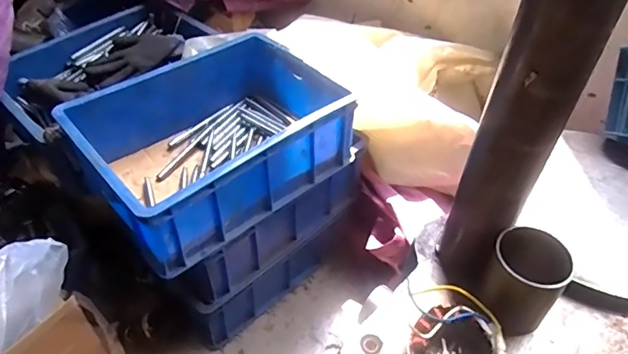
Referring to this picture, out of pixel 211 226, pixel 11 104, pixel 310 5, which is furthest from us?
pixel 310 5

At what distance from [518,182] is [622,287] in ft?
0.621

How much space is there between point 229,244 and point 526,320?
0.443 m

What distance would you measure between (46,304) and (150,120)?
0.346 metres

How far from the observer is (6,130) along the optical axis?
105.8 centimetres

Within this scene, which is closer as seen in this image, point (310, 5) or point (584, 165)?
point (584, 165)

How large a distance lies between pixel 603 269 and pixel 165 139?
0.709 m

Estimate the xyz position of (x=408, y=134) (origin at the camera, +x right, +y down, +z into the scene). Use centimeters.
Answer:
(18.1, -8.0, 92.5)

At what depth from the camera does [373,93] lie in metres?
0.991

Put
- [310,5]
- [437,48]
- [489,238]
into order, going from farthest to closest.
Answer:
1. [310,5]
2. [437,48]
3. [489,238]

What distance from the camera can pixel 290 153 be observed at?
0.742 meters

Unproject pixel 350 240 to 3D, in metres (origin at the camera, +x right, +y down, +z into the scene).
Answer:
(0.078, 0.135, 1.038)

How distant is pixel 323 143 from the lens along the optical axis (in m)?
0.790

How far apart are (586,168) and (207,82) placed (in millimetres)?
628

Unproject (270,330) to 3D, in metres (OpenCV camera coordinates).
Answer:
(-0.084, 0.298, 0.939)

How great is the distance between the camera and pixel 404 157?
93.8 cm

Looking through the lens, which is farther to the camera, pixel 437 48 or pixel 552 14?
pixel 437 48

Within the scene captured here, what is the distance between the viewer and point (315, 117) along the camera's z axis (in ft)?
2.431

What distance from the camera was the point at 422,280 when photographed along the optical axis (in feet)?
1.696

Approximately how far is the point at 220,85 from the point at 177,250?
365 mm

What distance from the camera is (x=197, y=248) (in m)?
0.705

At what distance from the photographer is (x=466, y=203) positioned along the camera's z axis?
0.466 metres

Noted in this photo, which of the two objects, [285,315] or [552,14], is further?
[285,315]
